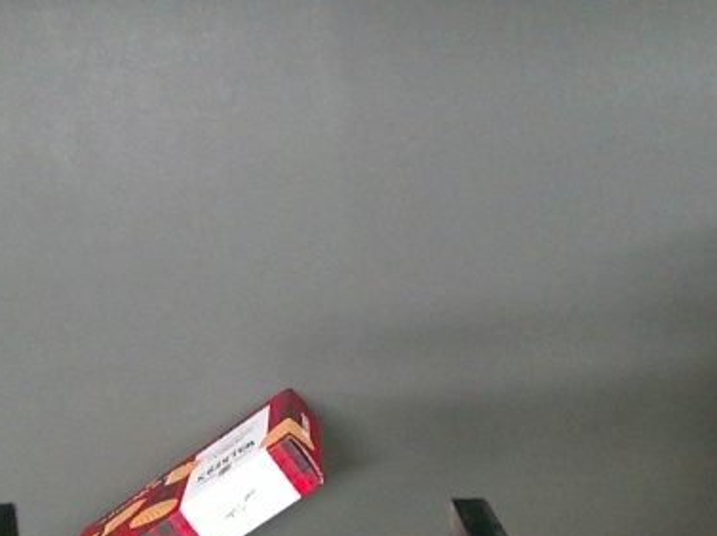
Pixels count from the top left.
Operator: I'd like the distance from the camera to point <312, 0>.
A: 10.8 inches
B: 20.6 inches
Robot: B
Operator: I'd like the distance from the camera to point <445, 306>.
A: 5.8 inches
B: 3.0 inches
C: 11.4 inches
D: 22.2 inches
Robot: D
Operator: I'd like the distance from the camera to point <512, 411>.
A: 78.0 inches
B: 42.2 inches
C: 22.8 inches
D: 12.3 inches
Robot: C
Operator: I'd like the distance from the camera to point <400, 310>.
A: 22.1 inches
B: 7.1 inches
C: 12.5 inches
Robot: A
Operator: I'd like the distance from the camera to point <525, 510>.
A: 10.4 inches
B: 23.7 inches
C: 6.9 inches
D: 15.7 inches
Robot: B
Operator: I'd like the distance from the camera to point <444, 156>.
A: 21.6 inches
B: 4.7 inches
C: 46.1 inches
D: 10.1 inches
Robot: A
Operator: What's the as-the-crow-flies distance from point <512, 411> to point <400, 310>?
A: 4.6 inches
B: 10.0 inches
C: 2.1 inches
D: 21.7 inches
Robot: A
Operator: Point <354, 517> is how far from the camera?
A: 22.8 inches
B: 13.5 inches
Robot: A
